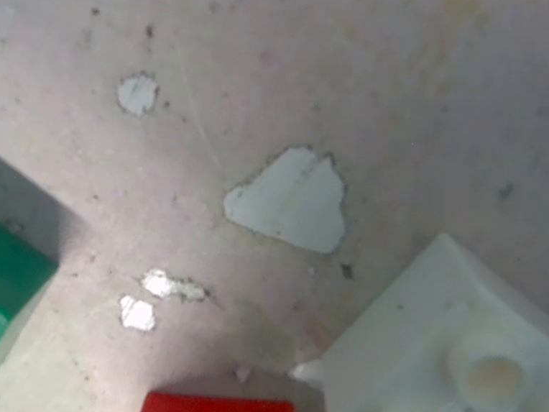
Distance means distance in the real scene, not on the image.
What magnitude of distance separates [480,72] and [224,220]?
4.6cm

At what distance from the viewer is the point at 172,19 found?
0.078 meters

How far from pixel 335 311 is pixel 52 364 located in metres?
0.063

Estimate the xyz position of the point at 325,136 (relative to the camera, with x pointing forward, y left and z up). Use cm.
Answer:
(8.5, -0.8, 1.1)

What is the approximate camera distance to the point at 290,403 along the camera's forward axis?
0.334ft

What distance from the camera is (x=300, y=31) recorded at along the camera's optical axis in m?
0.079

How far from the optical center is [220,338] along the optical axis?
0.098 meters

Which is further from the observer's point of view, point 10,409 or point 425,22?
point 10,409

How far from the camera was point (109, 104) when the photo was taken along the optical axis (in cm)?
8.3

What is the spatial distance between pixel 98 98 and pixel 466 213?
66mm

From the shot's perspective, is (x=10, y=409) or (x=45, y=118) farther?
(x=10, y=409)

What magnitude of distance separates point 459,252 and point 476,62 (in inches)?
1.10

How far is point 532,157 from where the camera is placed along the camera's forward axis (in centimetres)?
8.6

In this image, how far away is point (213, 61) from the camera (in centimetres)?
8.0

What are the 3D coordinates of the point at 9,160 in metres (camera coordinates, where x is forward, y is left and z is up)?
(0.086, 0.051, 0.008)

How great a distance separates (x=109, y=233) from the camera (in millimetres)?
91

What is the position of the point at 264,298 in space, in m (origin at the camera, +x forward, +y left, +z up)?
(0.095, 0.003, -0.017)

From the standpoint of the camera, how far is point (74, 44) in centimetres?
7.9
